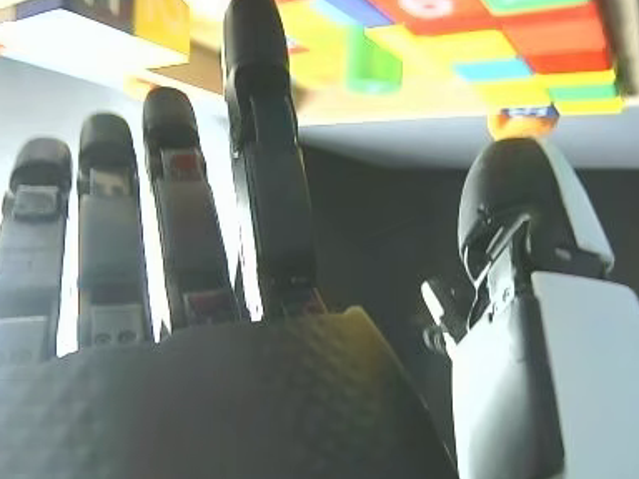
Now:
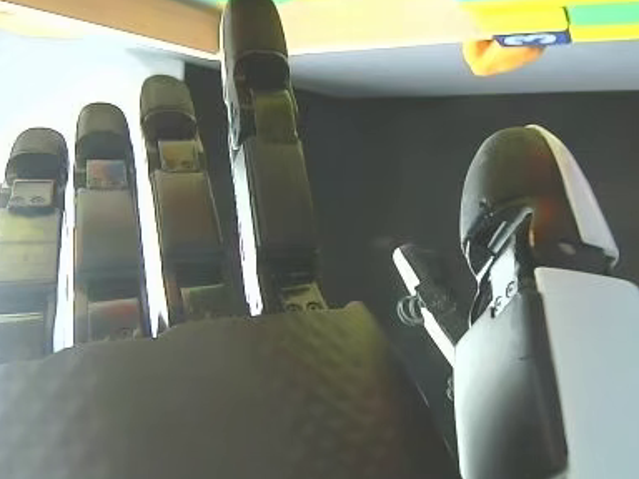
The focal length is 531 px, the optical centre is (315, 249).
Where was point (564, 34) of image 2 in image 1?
[552, 107]
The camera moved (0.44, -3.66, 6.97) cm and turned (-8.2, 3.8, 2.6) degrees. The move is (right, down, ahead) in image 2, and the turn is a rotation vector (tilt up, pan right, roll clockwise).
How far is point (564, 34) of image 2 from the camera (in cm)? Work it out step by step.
In image 1: (552, 107)
Lens distortion: small
Without the rotation = (552, 107) rotated by (8.2, -3.8, -2.6) degrees = (513, 17)
Parallax in x = 513 − 564 = -51 px
Pixels from centre = 513 − 315 = 198 px
Depth = (focal length × move right − pixels from centre × move ahead) ÷ parallax = (531 × 0.44 − 198 × 6.97) ÷ (-51) = (233.64 − 1380.06) ÷ (-51) = -1146.42 ÷ (-51) = 22.5 cm
